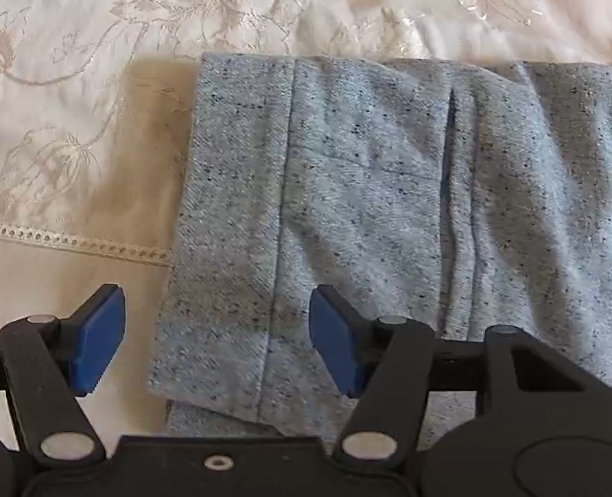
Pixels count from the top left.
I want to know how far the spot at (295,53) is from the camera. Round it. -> 23 centimeters
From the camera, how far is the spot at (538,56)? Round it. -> 25 centimeters
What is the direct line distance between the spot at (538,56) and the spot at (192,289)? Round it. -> 22 centimeters
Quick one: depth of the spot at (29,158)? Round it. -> 21 centimeters
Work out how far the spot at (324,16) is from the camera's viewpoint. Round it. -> 24 centimeters
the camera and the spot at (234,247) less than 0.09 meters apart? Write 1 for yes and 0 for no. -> 0
